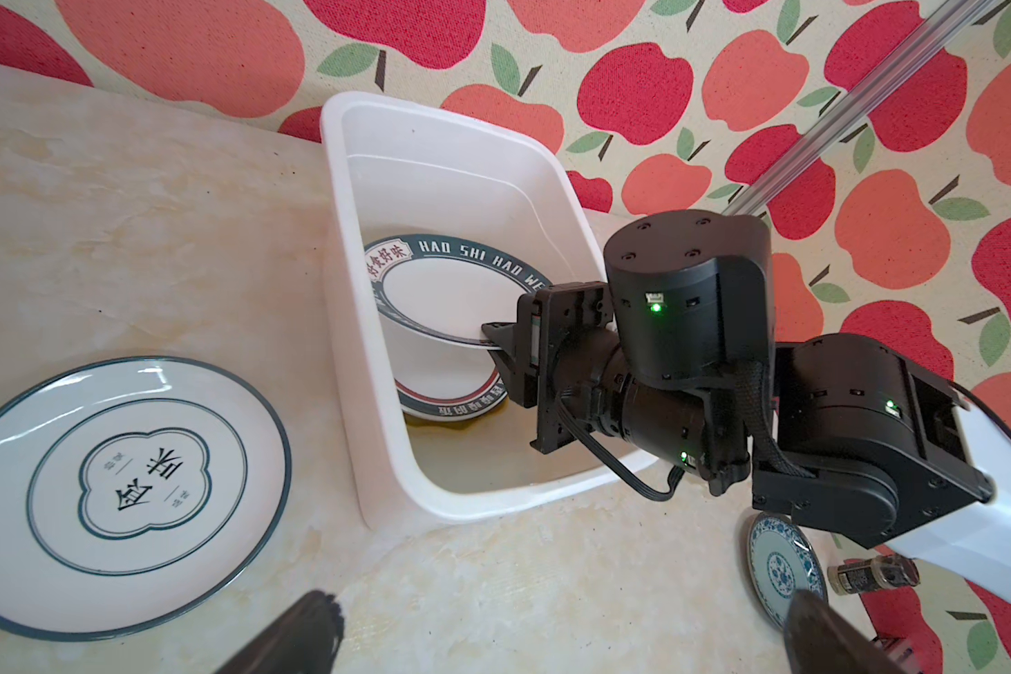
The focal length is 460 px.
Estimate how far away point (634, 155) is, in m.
0.76
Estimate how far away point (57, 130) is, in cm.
41.3
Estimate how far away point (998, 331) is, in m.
0.63
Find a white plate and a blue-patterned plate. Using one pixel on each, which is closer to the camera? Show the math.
White plate: pixel (110, 498), depth ≈ 32.1 cm
Blue-patterned plate: pixel (783, 560), depth ≈ 64.7 cm
Depths: 32.1 < 64.7
Answer: white plate
